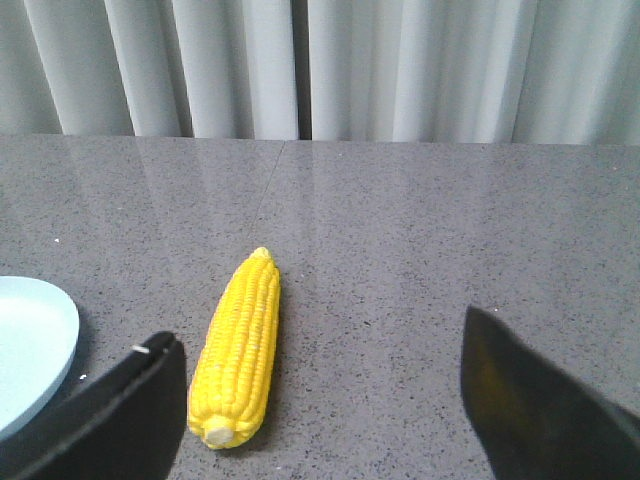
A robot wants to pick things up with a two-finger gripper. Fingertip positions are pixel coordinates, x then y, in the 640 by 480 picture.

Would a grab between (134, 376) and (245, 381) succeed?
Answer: No

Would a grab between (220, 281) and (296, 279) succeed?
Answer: No

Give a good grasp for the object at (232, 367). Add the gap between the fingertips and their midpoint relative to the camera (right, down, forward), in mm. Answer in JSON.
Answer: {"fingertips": [[202, 334], [291, 334]], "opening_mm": 65, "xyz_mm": [-51, 78, 361]}

